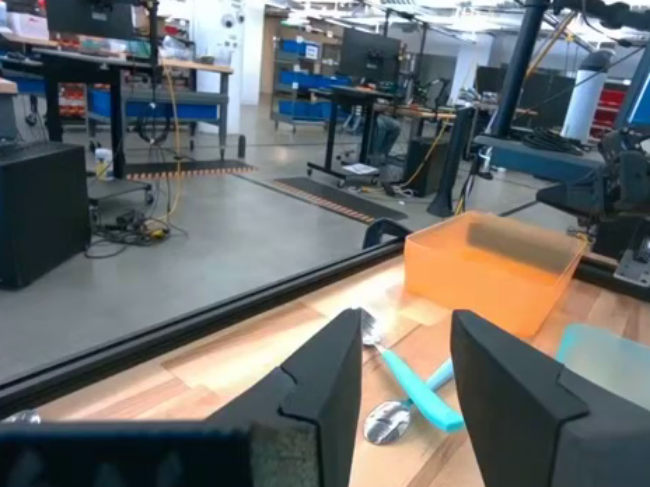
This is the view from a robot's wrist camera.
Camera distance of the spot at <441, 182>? 4312 mm
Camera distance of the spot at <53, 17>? 2760 mm
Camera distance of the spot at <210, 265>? 2743 mm
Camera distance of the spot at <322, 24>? 5920 mm
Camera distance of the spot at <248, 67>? 6131 mm
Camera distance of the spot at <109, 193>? 3348 mm
